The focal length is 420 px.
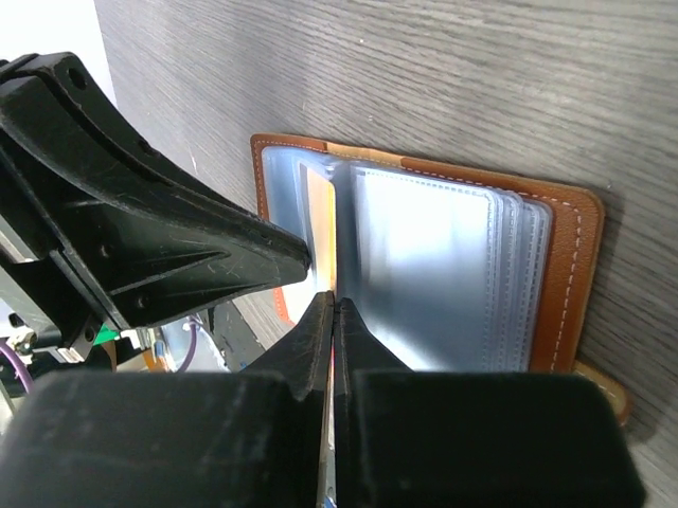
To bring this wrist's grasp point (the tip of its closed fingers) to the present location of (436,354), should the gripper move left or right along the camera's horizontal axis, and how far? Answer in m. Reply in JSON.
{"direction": "right", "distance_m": 0.034}

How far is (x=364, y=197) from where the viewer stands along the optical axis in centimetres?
14.4

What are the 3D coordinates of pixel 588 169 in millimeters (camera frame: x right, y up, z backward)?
(52, 17, -85)

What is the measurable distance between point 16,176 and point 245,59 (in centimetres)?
11.7

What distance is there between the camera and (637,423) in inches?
3.63

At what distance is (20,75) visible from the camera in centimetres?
13.4

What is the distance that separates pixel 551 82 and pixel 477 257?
1.76 inches

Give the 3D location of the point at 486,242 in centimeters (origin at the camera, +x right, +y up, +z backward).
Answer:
(3.7, 0.3, -10.6)

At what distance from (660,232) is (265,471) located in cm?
8.3

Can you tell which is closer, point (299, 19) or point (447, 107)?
point (447, 107)

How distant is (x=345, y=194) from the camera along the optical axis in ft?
0.489

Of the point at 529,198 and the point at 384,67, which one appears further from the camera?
the point at 384,67

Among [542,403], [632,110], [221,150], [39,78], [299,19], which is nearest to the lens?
[542,403]

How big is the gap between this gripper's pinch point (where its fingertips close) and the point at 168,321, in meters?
0.077

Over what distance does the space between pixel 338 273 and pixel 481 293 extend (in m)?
0.064

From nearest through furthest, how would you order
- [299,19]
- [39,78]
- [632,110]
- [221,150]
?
[632,110]
[39,78]
[299,19]
[221,150]

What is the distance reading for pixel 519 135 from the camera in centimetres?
9.6

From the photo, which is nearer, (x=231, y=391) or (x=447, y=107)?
(x=231, y=391)

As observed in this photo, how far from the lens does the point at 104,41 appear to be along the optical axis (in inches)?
19.69

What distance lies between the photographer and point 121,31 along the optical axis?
1.333 ft

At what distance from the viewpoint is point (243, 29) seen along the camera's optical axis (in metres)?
0.193

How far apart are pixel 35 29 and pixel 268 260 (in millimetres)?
544

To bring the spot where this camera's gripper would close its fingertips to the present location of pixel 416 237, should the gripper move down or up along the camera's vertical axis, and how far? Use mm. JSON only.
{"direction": "up", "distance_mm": 23}

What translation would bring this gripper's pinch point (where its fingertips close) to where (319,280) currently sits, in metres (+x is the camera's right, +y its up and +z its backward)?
(-0.006, 0.006, -0.029)

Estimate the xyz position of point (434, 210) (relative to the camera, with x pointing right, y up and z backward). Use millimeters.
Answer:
(27, 12, -118)

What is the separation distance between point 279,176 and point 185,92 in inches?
6.18

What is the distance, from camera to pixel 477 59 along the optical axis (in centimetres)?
9.9
